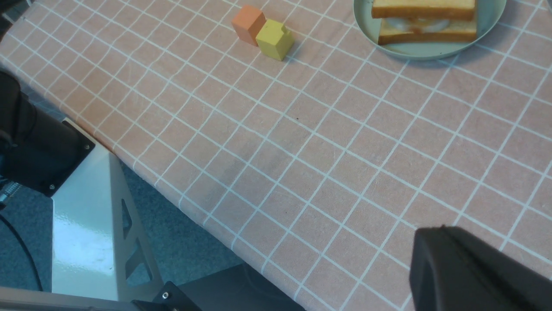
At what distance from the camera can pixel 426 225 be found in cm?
42.1

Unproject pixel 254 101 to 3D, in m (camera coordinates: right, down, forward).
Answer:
(-0.041, -0.085, 0.544)

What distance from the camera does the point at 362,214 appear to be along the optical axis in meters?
0.444

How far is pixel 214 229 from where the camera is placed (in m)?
0.485

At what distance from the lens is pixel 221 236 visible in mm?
479

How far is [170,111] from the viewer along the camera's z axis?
1.888 ft

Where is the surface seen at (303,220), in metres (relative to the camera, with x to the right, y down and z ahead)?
(0.023, 0.068, 0.459)

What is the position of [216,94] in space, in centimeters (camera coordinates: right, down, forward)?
(-9.8, -9.8, 56.6)

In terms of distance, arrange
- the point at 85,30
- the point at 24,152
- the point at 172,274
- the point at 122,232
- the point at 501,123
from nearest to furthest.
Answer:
the point at 501,123 → the point at 24,152 → the point at 122,232 → the point at 85,30 → the point at 172,274

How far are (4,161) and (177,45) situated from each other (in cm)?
29.0

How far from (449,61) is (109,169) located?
0.479 meters

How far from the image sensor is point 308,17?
0.578m

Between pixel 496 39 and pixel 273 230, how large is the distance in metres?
0.363

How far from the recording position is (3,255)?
4.858ft

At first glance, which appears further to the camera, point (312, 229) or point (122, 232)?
point (122, 232)

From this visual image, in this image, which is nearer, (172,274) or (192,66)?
(192,66)

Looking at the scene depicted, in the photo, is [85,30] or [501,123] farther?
[85,30]

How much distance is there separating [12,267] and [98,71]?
1.195 meters

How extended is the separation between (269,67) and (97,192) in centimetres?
29.8

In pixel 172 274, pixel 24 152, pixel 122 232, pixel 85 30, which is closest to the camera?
pixel 24 152

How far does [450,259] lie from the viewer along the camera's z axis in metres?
0.091

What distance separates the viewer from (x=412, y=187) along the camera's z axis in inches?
17.38

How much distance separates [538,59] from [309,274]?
36.8 centimetres
